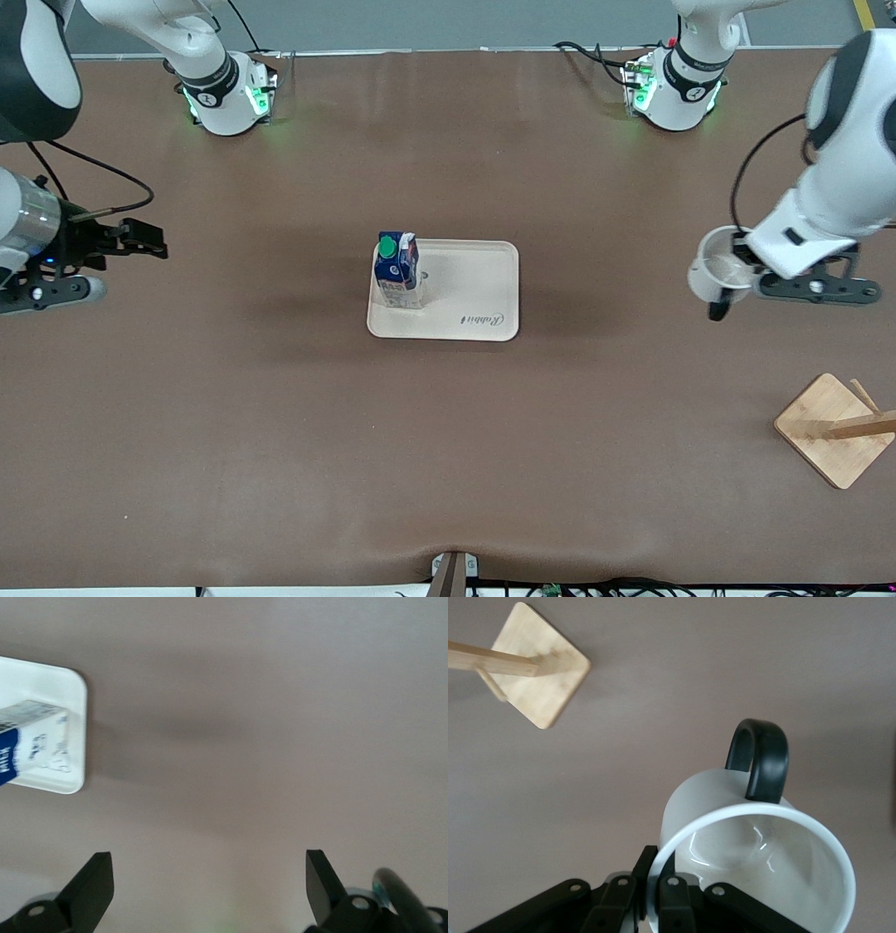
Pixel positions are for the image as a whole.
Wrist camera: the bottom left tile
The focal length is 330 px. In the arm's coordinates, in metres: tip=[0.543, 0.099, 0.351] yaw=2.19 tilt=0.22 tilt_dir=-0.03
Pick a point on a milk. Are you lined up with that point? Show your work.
Milk: pixel (5, 760)
Spot straight below the gripper: (252, 708)
Gap right in the image ≈ -0.308 m
Gap up in the image ≈ -0.042 m
Image right, in the arm's axes = (cos(yaw), sin(yaw)) = (cos(2.19), sin(2.19)) = (-0.580, 0.814)
Image up, in the arm's axes = (-sin(yaw), cos(yaw)) = (-0.814, -0.580)
Move = gap right × image right + gap up × image up = -0.308 × (-0.580, 0.814) + (-0.042) × (-0.814, -0.580) = (0.213, -0.226) m
Goal = tip + move = (0.543, 0.099) + (0.213, -0.226) = (0.756, -0.127) m
Length of the move = √(0.213² + (-0.226)²) = 0.311 m
Lined up (within 0.02 m)? 0.311 ≥ 0.02, so no
